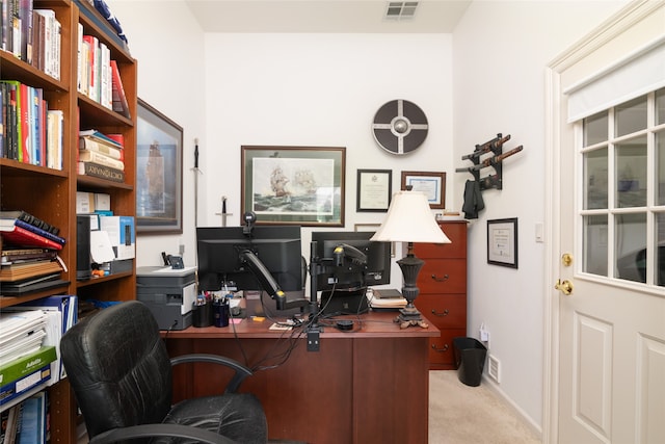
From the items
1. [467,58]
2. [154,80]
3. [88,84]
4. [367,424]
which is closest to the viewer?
[88,84]

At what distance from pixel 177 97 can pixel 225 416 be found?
8.12 ft

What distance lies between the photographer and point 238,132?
320 cm

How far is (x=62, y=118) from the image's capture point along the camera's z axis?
1.17m

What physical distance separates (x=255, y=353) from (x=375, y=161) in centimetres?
225

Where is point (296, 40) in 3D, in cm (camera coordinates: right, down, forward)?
(-38, -194, 318)

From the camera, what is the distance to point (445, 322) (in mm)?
2783

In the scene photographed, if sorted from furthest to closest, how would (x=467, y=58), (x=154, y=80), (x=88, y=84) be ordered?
(x=467, y=58)
(x=154, y=80)
(x=88, y=84)

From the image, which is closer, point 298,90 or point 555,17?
point 555,17

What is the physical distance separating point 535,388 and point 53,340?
259cm

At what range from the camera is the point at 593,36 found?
1.51 metres

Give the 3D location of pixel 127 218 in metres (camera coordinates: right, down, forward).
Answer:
(-1.02, -0.02, 1.49)

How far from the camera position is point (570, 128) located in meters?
1.71

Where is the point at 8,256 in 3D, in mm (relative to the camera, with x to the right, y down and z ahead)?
(-1069, 113, 988)

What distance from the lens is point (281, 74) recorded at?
10.5 feet

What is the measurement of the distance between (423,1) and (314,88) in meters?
1.27

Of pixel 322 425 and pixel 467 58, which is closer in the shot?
pixel 322 425

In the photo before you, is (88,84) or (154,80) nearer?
(88,84)

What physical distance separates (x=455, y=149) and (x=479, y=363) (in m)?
2.07

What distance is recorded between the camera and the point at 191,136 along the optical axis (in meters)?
2.87

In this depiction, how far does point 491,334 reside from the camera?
2471mm

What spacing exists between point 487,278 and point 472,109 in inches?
61.5

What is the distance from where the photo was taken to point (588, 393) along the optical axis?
5.19 ft
